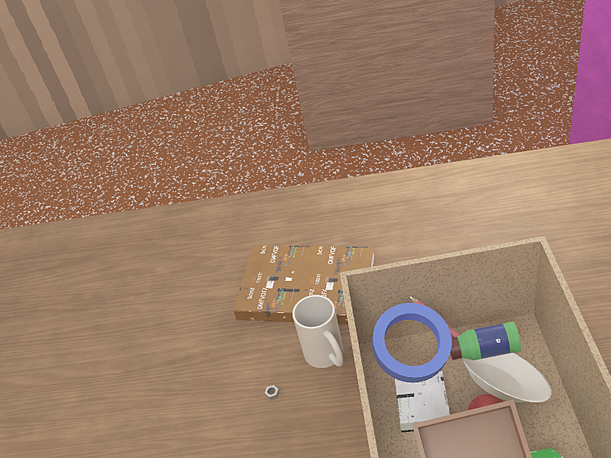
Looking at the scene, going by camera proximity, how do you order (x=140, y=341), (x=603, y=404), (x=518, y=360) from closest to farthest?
1. (x=603, y=404)
2. (x=518, y=360)
3. (x=140, y=341)

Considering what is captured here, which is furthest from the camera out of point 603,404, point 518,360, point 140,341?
point 140,341

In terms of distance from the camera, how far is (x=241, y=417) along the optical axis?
1109 millimetres

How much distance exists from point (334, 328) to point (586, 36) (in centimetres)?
155.0

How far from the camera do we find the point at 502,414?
896 millimetres

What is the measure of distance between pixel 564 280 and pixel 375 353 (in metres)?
0.27

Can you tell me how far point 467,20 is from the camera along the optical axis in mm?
2459

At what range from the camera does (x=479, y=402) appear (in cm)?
99.3

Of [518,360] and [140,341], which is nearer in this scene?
[518,360]

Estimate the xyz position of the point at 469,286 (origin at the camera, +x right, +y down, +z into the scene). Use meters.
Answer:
(0.248, 0.087, 1.093)

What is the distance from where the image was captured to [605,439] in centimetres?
90.5

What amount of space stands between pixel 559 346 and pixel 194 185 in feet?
6.44

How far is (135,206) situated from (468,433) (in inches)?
82.10

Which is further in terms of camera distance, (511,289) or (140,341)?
(140,341)

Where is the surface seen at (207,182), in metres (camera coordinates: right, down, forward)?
(-0.380, -0.182, 2.802)

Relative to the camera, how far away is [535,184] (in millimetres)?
1365

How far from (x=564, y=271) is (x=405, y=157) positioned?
1.54 m

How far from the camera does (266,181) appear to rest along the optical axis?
108.09 inches

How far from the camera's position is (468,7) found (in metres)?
2.42

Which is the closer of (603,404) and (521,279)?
(603,404)

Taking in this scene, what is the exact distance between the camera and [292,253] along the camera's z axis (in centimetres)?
130.4

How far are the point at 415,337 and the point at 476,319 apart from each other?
101mm

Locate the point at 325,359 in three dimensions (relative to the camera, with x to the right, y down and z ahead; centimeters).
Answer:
(3.2, 20.4, 113.4)
